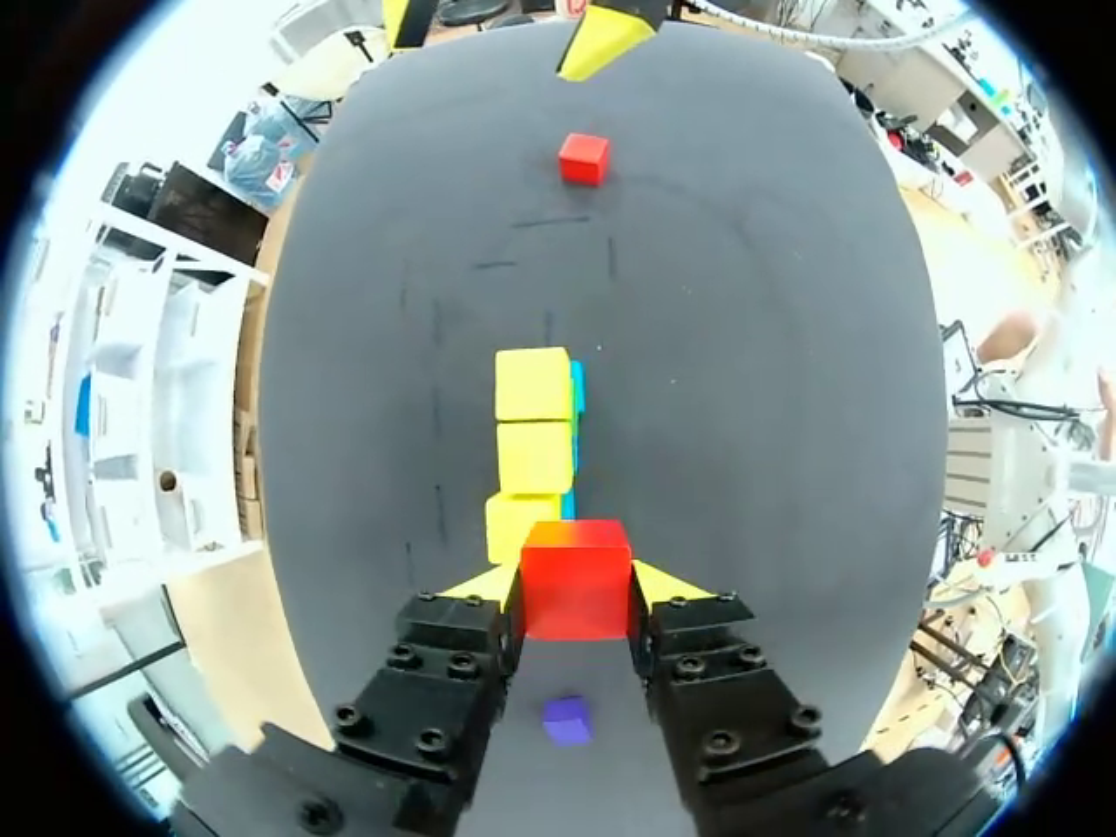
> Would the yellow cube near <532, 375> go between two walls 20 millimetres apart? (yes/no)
No.
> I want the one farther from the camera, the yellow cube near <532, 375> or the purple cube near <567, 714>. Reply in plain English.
The purple cube is more distant.
